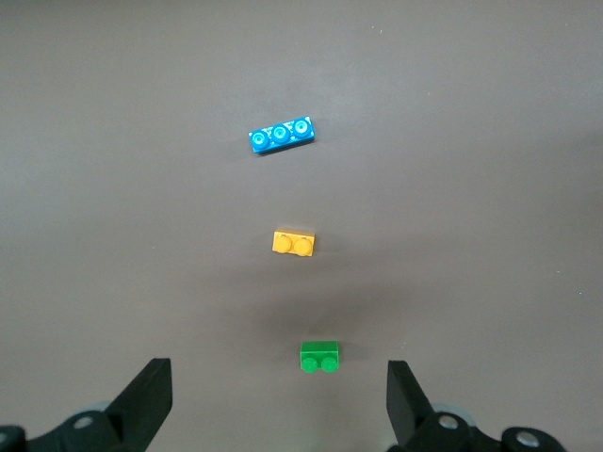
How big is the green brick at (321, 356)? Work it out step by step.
Actual size ≈ 6.3 cm
Opposite edges: (300, 356), (338, 356)
Apparent size = 338 - 300 = 38 px
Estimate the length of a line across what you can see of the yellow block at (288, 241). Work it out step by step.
Actual size ≈ 6.3 cm
Opposite edges: (273, 239), (313, 245)
Apparent size = sqrt((313 - 273)^2 + (245 - 239)^2) = 40 px
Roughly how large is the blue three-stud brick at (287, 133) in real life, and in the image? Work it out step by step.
Actual size ≈ 9.4 cm
Opposite edges: (250, 144), (312, 127)
Apparent size = sqrt((312 - 250)^2 + (144 - 127)^2) = 64 px
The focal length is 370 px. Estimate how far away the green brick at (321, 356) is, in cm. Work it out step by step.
Distance from the camera = focal length * actual size / apparent size = 370 * 6.3 / 38 = 61.3 cm
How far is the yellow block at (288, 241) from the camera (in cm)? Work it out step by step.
Distance from the camera = focal length * actual size / apparent size = 370 * 6.3 / 40 = 58.3 cm
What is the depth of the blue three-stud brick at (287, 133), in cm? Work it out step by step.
Distance from the camera = focal length * actual size / apparent size = 370 * 9.4 / 64 = 54.3 cm
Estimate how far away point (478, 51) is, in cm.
54.8
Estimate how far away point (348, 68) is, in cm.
55.7
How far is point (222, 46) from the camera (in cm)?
55.6
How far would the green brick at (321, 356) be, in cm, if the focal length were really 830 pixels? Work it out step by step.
Distance from the camera = focal length * actual size / apparent size = 830 * 6.3 / 38 = 137.6 cm
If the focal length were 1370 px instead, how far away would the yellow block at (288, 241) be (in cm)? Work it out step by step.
Distance from the camera = focal length * actual size / apparent size = 1370 * 6.3 / 40 = 215.8 cm
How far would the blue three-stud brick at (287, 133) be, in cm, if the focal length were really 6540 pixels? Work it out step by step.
Distance from the camera = focal length * actual size / apparent size = 6540 * 9.4 / 64 = 960.6 cm
